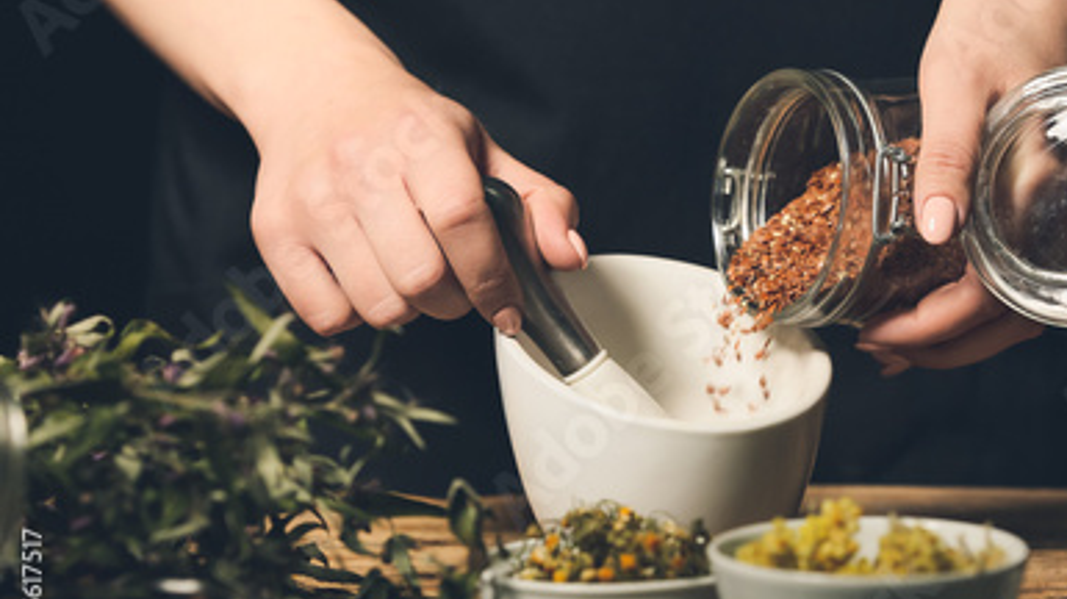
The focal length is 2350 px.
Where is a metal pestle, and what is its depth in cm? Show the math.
Position in the image: (561, 317)
Edges: (483, 181), (636, 414)
Span in the image = sqrt((636 - 483)^2 + (414 - 181)^2) = 279 px
Actual span ≈ 10.0 cm
Depth = focal length * actual span / span in the image = 2350 * 10.0 / 279 = 84.2 cm
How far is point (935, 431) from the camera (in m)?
1.091
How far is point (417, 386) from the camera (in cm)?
106.7
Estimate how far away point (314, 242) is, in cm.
91.9
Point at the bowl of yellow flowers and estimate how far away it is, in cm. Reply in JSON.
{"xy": [622, 597], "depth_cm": 68.4}
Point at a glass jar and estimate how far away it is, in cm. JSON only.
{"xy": [1024, 231], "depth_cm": 83.1}
